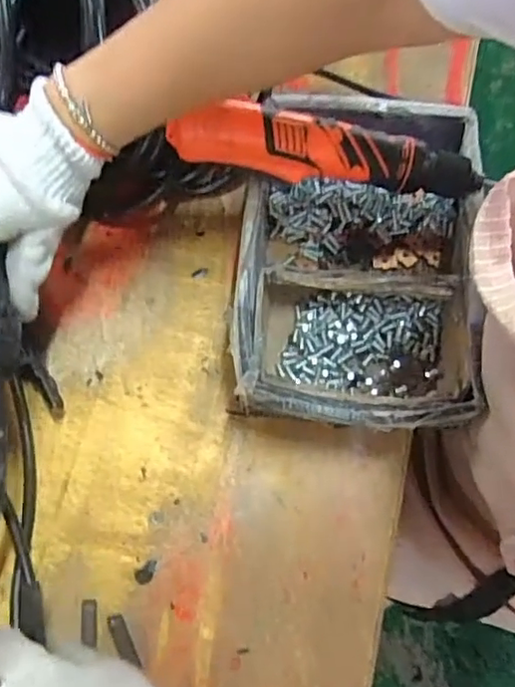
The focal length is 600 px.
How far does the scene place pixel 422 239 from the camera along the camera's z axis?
1.665 ft

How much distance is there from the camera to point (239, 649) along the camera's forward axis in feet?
1.302

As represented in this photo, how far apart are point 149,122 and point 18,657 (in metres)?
0.331

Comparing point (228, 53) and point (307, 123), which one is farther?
point (307, 123)

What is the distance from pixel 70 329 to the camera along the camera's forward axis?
19.08 inches

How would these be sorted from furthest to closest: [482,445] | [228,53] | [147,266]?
[147,266], [482,445], [228,53]

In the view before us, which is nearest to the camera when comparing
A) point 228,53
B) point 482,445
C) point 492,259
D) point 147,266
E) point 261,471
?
point 492,259

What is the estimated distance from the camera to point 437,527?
19.58 inches

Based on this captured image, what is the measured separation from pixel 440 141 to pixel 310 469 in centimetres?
28.0

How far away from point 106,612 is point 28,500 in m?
0.103

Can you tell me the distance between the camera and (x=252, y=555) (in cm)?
42.4

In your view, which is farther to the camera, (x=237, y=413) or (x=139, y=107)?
(x=237, y=413)

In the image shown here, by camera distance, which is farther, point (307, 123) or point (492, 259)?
point (307, 123)

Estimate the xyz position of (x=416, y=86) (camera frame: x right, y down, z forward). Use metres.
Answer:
(0.147, -0.236, 0.569)

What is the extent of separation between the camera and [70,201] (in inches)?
15.95

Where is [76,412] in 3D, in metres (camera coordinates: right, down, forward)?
(-0.141, 0.054, 0.460)

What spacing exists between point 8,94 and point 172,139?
141 mm

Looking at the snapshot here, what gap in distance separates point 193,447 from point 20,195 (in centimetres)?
21.0

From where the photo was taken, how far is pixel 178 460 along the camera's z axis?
17.59 inches

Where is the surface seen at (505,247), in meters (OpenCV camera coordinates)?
(0.123, -0.047, 0.300)

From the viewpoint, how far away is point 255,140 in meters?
0.439

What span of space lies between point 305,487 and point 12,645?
219mm

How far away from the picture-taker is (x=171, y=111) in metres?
0.384
